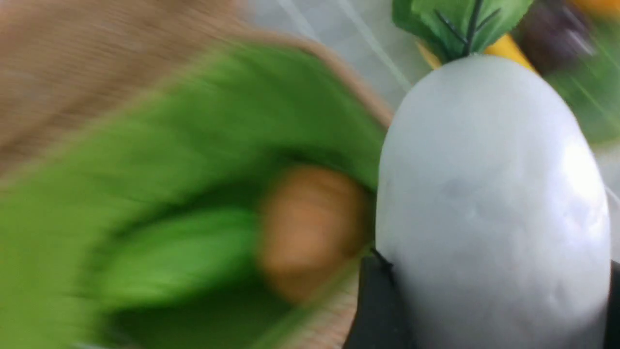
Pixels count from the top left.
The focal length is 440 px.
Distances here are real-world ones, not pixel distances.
So how far is point (x=350, y=33) from point (x=125, y=299)? No need to be exact. Answer: 310 mm.
Is point (x=350, y=33) nearer the camera than point (x=192, y=119), or is it the reverse? Answer: Point (x=192, y=119).
Can you see whether point (x=271, y=169) or point (x=125, y=299) is farther from the camera? Answer: Point (x=271, y=169).
Tell me the distance from the camera to point (x=566, y=30). No need to be exact. Answer: 399 mm.
Please report the distance between the lens and point (x=496, y=140). No need to be exact. Answer: 93 mm.
How far is point (x=587, y=207) from where the picture was taken? No need to be exact. Answer: 91 mm.
